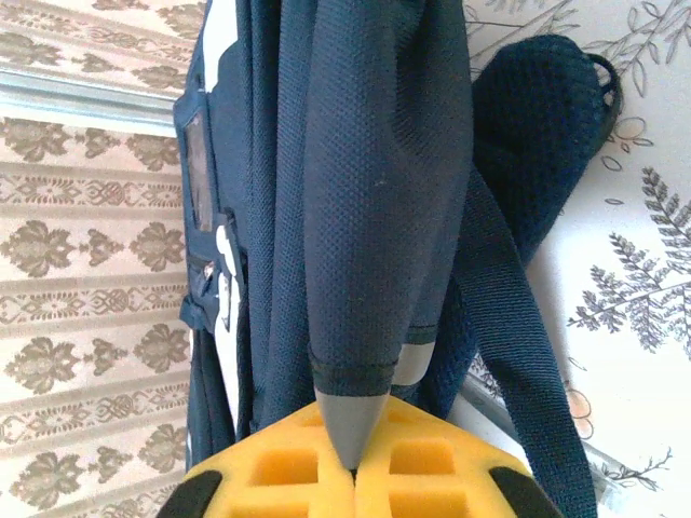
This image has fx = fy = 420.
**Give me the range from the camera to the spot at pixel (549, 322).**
The camera is 15.0 centimetres from the spot at pixel (549, 322).

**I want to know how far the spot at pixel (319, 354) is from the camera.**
6.5 centimetres from the camera.

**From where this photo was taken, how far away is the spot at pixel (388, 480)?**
Maybe 6.1 centimetres.

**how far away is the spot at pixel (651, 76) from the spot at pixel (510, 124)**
Just about 4.1 centimetres.

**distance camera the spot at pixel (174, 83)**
Roughly 51.4 centimetres.

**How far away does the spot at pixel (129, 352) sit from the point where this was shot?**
Roughly 56.2 centimetres.

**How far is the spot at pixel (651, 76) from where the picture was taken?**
The depth is 12.1 centimetres.

